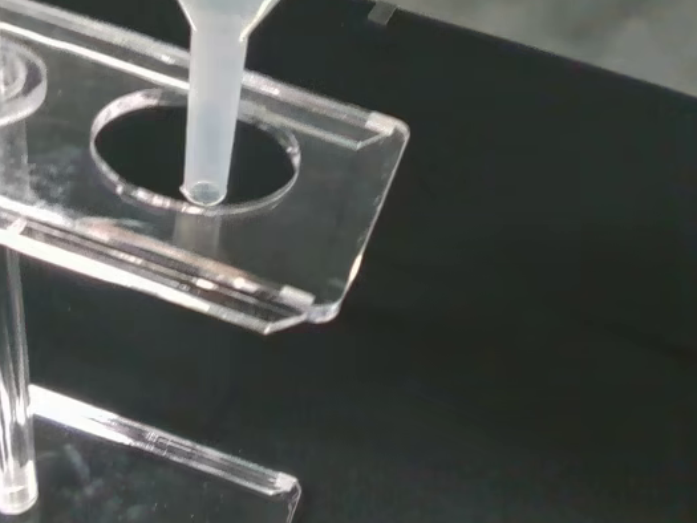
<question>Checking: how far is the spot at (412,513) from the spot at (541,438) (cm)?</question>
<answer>Approximately 8.1 centimeters.</answer>
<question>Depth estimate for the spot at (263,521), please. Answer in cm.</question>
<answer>31.8 centimeters, roughly.</answer>
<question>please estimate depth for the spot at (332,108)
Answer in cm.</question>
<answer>It's roughly 20.4 centimeters from the lens.</answer>
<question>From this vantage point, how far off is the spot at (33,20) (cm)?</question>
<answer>The spot at (33,20) sits about 20.3 centimeters away.</answer>
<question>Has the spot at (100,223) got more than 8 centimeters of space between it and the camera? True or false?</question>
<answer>True.</answer>
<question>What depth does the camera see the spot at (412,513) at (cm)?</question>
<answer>Close to 33.9 centimeters.</answer>
